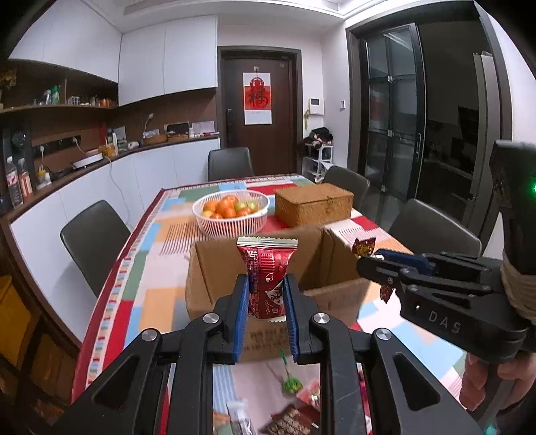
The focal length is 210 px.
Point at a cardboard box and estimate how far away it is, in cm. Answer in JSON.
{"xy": [322, 265], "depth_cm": 37.7}
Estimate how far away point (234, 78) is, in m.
1.912
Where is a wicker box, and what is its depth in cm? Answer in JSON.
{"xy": [311, 204], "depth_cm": 61.6}
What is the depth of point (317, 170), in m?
2.189
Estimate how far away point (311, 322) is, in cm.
7.7
